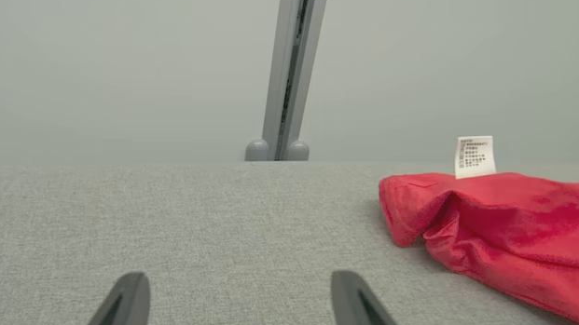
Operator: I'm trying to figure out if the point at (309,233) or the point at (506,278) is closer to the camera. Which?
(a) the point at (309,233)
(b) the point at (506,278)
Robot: b
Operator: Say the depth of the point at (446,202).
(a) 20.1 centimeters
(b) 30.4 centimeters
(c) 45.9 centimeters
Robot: b
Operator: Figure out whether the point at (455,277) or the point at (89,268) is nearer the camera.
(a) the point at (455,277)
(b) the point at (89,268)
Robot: b
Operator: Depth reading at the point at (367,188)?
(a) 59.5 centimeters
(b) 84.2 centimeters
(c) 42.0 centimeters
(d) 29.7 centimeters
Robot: c
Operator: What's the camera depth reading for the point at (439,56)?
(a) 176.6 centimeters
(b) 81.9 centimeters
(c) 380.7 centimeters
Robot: b
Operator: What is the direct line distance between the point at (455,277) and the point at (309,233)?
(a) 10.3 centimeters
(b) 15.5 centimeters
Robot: a
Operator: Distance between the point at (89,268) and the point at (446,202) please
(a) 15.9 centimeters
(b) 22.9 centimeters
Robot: b
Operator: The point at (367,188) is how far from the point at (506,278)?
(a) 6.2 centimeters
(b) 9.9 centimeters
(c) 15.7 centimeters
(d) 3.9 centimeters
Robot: c
